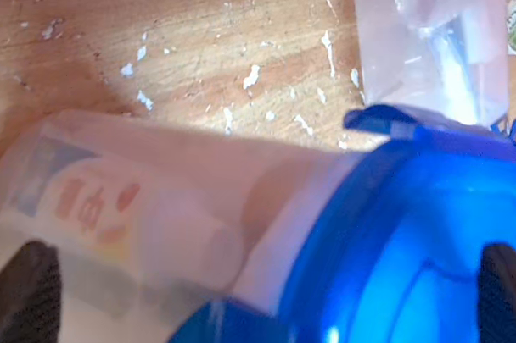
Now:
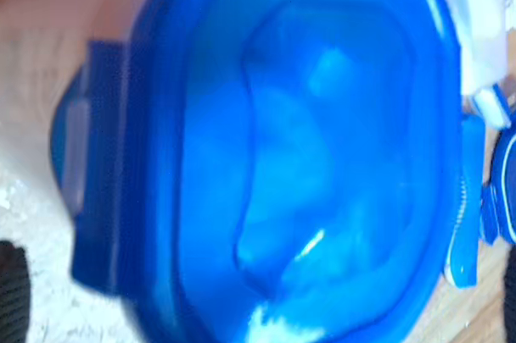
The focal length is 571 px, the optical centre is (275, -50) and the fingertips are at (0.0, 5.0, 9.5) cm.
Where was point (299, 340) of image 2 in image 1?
out of view
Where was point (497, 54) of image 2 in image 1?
[490, 84]
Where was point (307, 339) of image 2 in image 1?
out of view
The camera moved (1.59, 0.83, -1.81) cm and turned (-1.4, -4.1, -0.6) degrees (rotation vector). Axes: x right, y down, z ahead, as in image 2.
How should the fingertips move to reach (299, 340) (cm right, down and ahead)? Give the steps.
Match in image 1: out of view, so can't triangulate
Depth ~ 9.9 cm
Right of the camera ~ 0.4 cm
Down from the camera ~ 6.3 cm
Offset = (right, down, depth) - fingertips = (0.4, 6.3, 9.9) - (0.0, 5.0, 9.5) = (0.4, 1.3, 0.4) cm
Between the fingers? maybe
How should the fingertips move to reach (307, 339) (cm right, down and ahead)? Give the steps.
Match in image 1: out of view, so can't triangulate
Depth ~ 10.0 cm
Right of the camera ~ 0.6 cm
Down from the camera ~ 6.4 cm
Offset = (right, down, depth) - fingertips = (0.6, 6.4, 10.0) - (0.0, 5.0, 9.5) = (0.6, 1.4, 0.5) cm
Between the fingers? maybe
